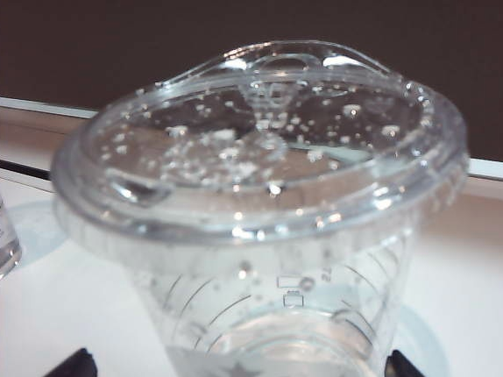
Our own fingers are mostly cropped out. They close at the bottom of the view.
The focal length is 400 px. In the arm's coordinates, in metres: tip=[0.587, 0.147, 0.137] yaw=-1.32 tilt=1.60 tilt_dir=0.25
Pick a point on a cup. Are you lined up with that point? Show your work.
Cup: at (261, 262)
Going straight down, the gripper lands: below the image
Gap right in the image ≈ -0.012 m
Gap up in the image ≈ 0.155 m
Image right, in the arm's axes = (cos(yaw), sin(yaw)) = (cos(-1.32), sin(-1.32)) = (0.248, -0.969)
Image up, in the arm's axes = (-sin(yaw), cos(yaw)) = (0.969, 0.248)
Move = gap right × image right + gap up × image up = -0.012 × (0.248, -0.969) + 0.155 × (0.969, 0.248) = (0.147, 0.050) m
New position = tip + move = (0.587, 0.147) + (0.147, 0.050) = (0.734, 0.197) m
Length of the move = √(0.147² + 0.050²) = 0.155 m
Lined up (within 0.02 m)? 0.155 ≥ 0.02, so no
